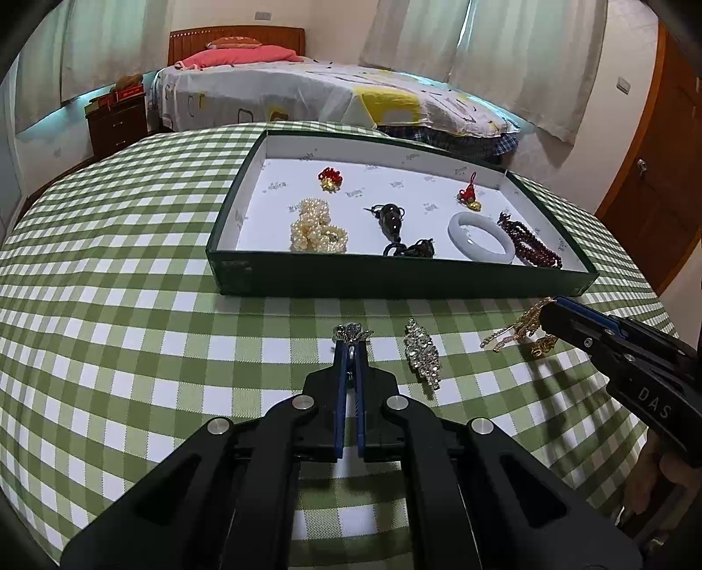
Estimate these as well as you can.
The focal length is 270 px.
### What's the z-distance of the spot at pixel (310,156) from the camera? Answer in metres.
0.287 metres.

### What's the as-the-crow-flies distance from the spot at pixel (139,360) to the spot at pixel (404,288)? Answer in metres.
0.159 metres.

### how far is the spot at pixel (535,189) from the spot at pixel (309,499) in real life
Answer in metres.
0.583 metres.

